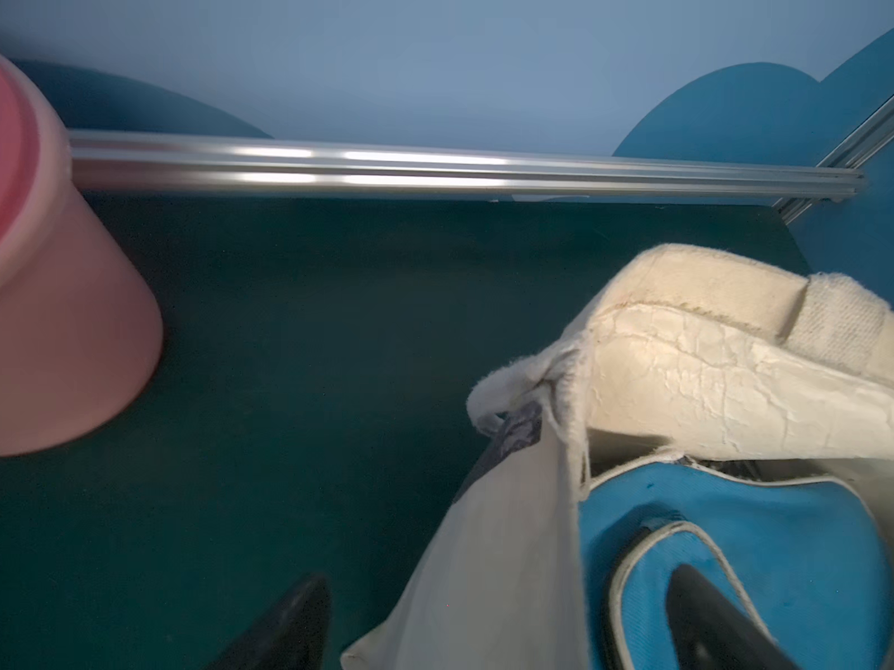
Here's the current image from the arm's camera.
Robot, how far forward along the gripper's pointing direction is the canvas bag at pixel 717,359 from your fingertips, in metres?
0.105 m ahead.
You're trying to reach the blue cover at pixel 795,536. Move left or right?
I'd say right.
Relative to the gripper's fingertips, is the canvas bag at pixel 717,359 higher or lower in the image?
In the image, the canvas bag at pixel 717,359 appears higher than the gripper's fingertips.
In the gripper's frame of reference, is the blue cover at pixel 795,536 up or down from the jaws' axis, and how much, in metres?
The gripper should go 0.105 m down.
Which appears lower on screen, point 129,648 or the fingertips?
In the photo, point 129,648 appears lower than the fingertips.
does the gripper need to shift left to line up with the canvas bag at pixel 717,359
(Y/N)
N
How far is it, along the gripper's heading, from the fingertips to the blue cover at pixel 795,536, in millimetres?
92 mm.
